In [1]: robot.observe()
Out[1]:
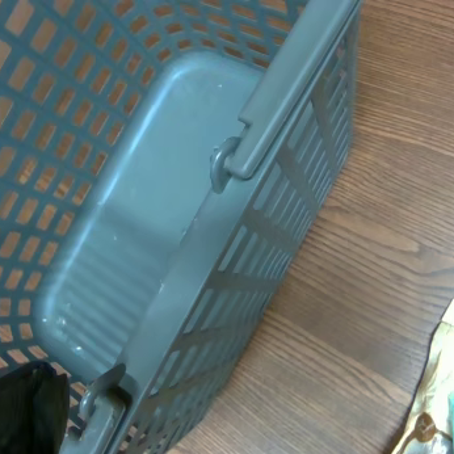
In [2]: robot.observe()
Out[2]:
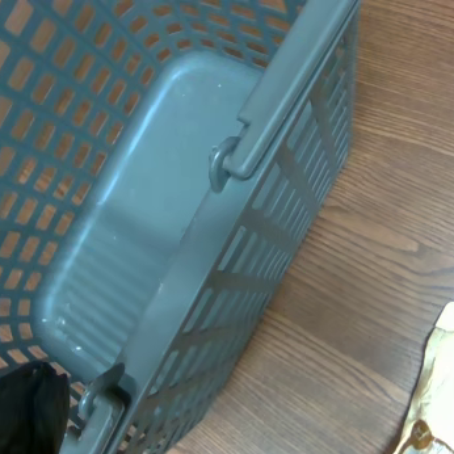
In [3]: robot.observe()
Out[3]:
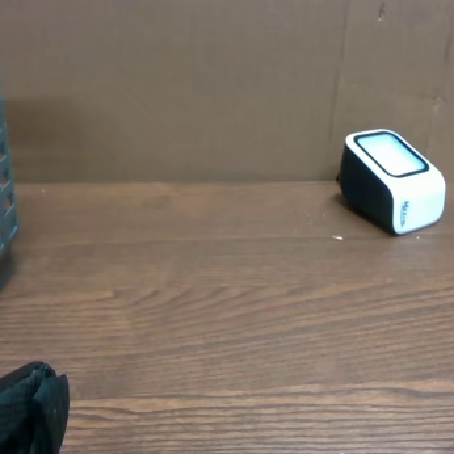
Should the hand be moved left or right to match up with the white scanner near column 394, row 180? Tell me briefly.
Pretty sure it's right.
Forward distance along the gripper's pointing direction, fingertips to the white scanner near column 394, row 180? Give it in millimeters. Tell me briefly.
About 385 mm along the axis.
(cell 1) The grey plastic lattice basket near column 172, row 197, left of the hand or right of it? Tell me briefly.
Left, as far as I can tell.
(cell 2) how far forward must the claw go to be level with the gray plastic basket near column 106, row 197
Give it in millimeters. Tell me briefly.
Estimated 373 mm.
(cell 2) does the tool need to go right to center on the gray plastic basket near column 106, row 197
no
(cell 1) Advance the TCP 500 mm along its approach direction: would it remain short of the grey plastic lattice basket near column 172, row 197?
no
